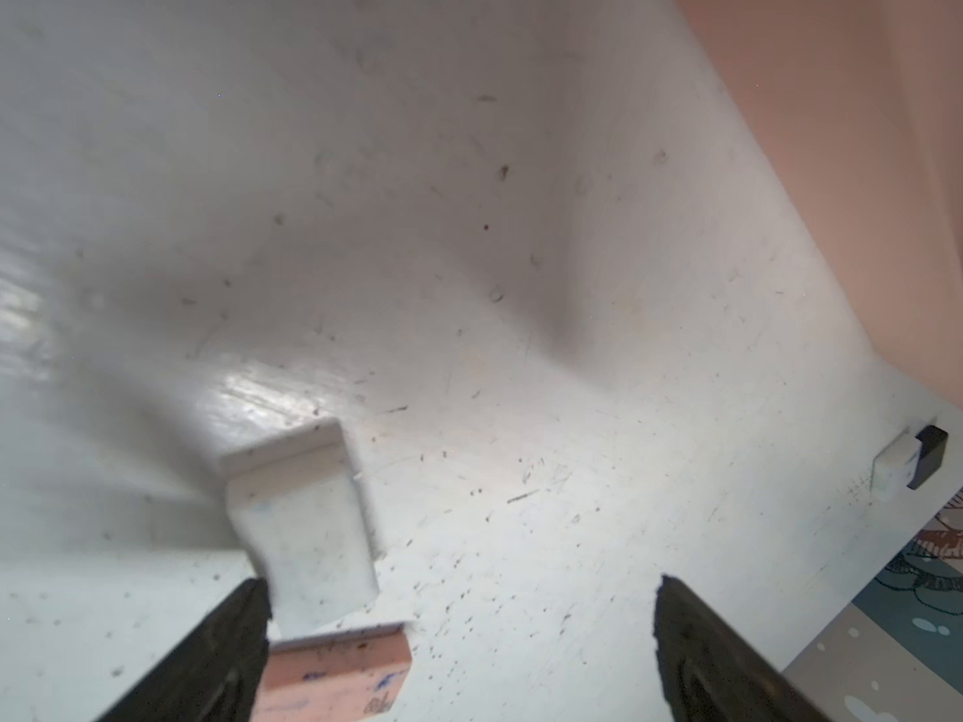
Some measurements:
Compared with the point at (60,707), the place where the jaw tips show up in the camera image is higher.
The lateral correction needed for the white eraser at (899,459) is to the right.
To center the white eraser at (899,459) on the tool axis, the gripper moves 25.9 cm to the right and 8.3 cm down.
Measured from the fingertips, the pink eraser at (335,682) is 6.1 cm away.
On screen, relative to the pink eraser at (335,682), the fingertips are higher.
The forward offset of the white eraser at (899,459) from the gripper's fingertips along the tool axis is 14.0 cm.
